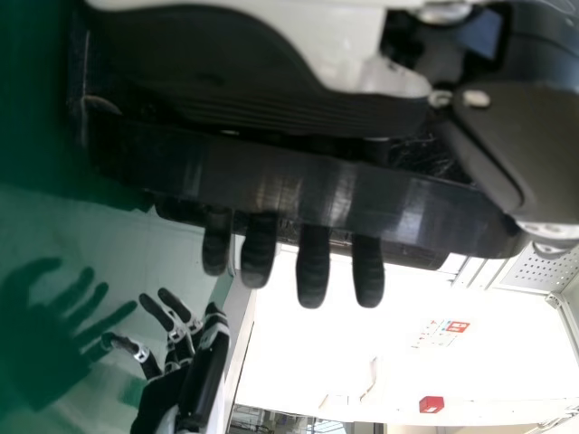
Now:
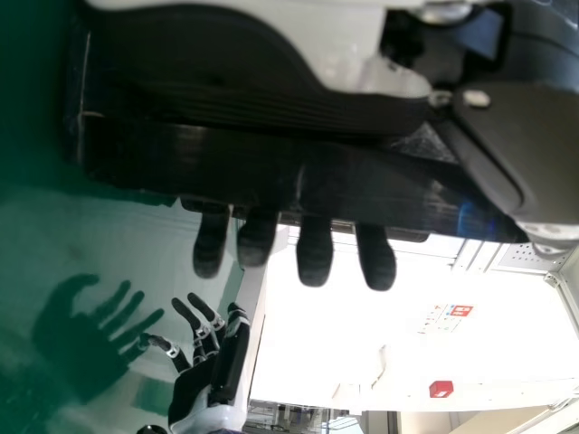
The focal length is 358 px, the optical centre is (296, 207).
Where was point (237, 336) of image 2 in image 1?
[212, 350]
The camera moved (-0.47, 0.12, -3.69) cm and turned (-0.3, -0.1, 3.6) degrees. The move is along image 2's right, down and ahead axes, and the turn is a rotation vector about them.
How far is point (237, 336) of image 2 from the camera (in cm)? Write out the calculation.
Same point in image 1: (212, 350)
Lens distortion: too large to triangulate
Depth by eye ≈ 26.5 cm
